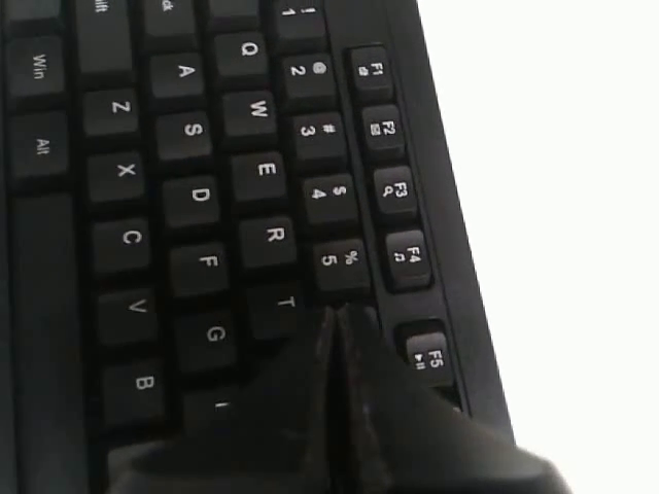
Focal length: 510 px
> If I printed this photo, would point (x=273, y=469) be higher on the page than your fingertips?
no
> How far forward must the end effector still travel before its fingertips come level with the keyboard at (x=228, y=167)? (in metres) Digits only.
0.039
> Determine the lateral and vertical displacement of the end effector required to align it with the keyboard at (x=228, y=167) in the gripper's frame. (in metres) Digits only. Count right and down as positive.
(-0.029, -0.039)
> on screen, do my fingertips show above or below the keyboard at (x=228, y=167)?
below
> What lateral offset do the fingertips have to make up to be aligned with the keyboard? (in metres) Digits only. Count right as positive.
-0.029
